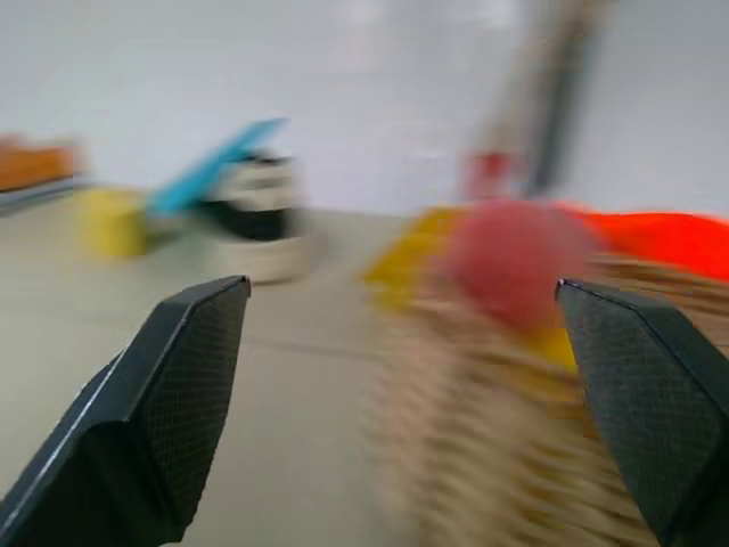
Pixel [205, 321] is how far from the camera, in m? Just the number. Answer: 0.075
What distance separates pixel [142, 529] from the camera, in m? Just the number. Answer: 0.061
I want to know how far pixel [603, 326] is from the camera. Report lengths in m. Just the number. Answer: 0.084
Is pixel [605, 415] less than 0.04 m from the camera? Answer: No
What depth would a depth sensor at the camera report for pixel [710, 360], in m? Just the number. Answer: 0.064
